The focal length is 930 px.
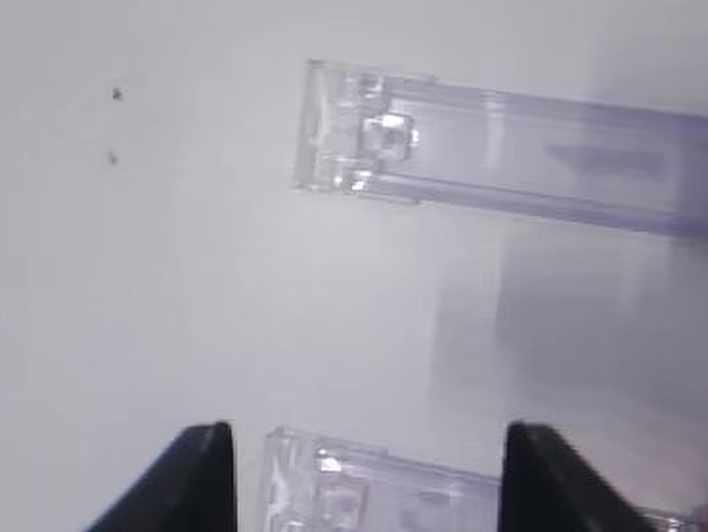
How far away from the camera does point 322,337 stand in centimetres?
28.9

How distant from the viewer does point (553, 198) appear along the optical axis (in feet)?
0.890

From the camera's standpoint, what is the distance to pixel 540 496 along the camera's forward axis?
0.097 meters

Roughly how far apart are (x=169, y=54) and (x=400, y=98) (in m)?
0.074

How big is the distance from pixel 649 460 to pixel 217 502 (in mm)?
197

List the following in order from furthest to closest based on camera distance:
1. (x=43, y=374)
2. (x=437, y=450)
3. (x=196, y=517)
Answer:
(x=43, y=374), (x=437, y=450), (x=196, y=517)

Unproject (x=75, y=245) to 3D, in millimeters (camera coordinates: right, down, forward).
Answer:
(-89, -7, 302)

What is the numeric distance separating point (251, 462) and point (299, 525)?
25mm

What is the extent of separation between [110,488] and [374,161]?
138mm

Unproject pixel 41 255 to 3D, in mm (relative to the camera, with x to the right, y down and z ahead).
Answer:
(-101, -3, 305)

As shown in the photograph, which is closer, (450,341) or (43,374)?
(450,341)

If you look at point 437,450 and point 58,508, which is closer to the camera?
point 437,450

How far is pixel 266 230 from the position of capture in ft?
0.949

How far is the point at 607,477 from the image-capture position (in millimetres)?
276

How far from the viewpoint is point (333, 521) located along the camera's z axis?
0.966ft

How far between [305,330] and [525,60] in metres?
0.104

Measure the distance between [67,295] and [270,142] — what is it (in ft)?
0.276

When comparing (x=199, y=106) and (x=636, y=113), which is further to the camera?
(x=199, y=106)

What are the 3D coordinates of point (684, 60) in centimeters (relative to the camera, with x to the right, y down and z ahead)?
(9.2, -5.7, 26.0)

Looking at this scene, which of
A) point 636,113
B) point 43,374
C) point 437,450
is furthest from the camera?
point 43,374

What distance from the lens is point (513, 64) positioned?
0.269m

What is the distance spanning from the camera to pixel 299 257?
28.8cm

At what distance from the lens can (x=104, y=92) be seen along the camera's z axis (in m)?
0.295
